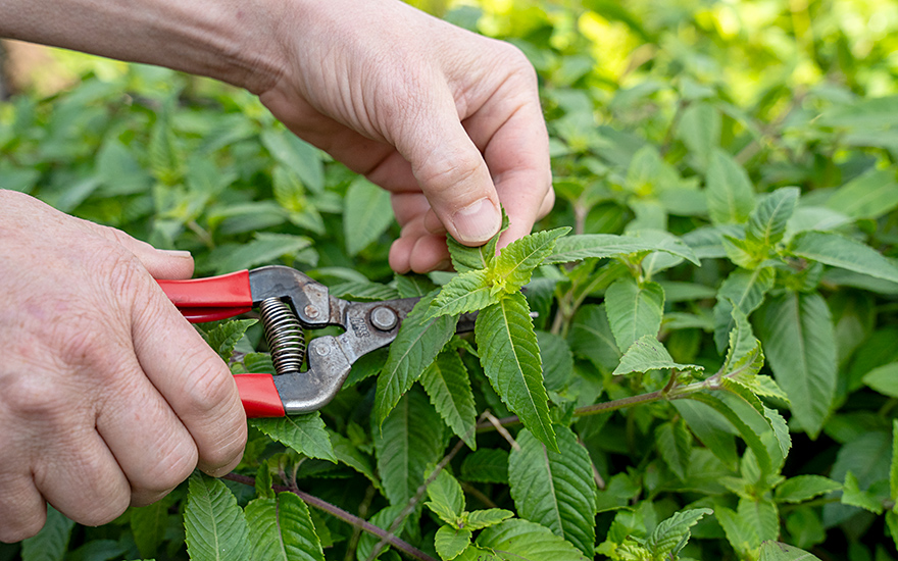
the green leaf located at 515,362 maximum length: 7 centimetres
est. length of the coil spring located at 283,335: 4 centimetres
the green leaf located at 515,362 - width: 2 centimetres
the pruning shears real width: 7 centimetres
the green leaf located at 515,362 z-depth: 31 centimetres
